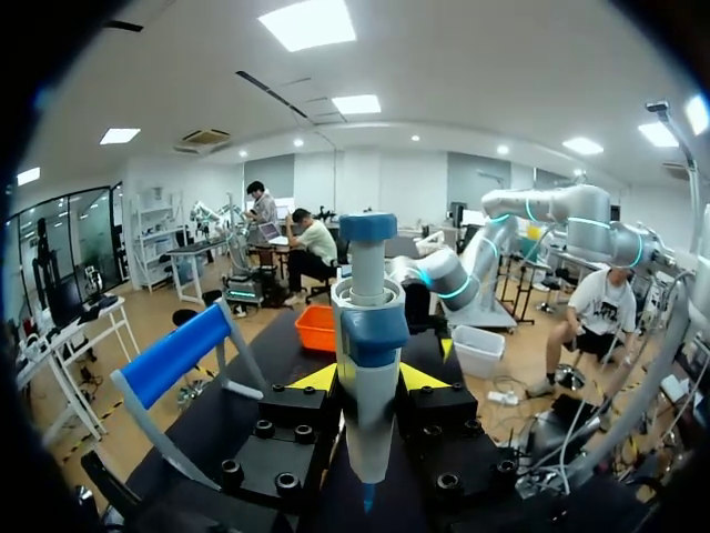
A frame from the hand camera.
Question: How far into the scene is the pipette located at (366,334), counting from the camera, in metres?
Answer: 0.07

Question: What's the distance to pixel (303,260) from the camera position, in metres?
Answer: 2.63

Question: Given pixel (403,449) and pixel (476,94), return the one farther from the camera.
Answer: pixel (476,94)

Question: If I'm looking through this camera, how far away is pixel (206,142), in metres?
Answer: 3.05

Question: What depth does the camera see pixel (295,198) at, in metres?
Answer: 5.53

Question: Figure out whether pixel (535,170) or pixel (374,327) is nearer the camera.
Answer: pixel (374,327)

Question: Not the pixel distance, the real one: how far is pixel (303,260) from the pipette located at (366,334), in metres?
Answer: 2.67

